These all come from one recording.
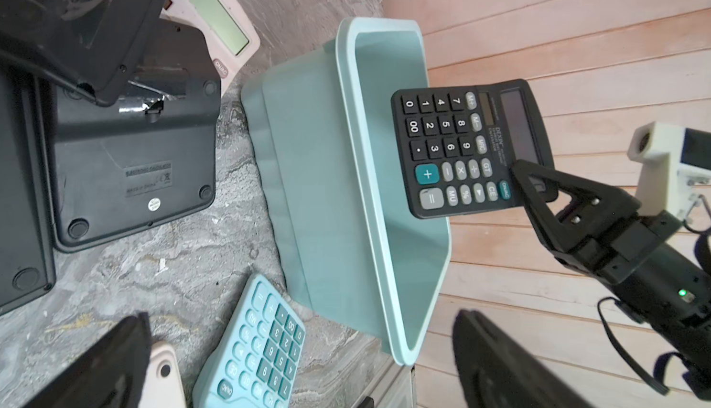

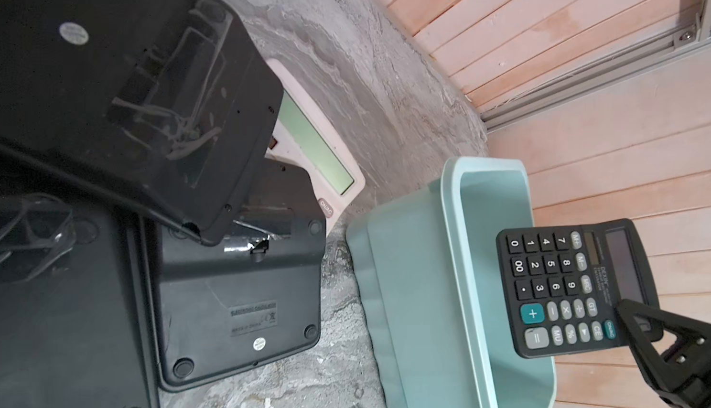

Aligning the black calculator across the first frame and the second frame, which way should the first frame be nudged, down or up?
Down.

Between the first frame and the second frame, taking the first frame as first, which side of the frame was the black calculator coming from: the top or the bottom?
The top.

